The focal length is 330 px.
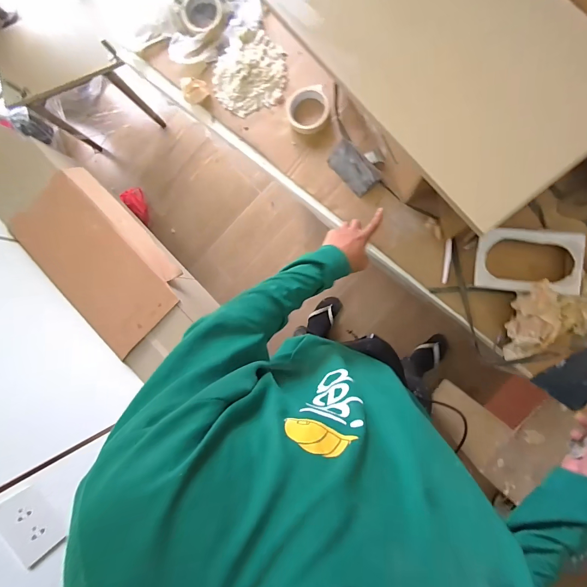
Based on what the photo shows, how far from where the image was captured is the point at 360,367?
53.2cm

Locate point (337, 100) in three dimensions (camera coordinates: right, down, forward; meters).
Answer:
(0.099, -0.435, 0.743)

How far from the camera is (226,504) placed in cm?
19.3

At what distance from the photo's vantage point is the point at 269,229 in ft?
5.17

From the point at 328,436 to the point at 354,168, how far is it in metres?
0.60

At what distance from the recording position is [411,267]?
74.0cm

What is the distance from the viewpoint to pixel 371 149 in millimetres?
739

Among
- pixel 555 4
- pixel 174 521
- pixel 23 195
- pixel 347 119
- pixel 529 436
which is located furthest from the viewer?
pixel 23 195

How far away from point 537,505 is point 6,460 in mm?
929

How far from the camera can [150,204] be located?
1.65 metres

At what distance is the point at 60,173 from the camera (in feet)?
4.18

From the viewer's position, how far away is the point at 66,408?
0.83 m

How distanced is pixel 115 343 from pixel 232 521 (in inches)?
40.41

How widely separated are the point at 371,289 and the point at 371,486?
130.1cm

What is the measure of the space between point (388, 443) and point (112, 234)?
1.15 metres

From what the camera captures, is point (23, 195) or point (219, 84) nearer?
point (219, 84)

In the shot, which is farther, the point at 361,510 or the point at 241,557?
the point at 361,510

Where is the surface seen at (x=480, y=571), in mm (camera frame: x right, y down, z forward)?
(130, 194, 230)

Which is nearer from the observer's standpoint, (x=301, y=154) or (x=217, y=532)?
(x=217, y=532)

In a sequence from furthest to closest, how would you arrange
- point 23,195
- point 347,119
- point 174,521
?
point 23,195
point 347,119
point 174,521

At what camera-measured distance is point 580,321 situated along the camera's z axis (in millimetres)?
582

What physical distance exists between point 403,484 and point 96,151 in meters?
2.00

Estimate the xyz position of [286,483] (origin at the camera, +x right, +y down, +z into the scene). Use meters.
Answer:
(-0.005, 0.127, 0.221)
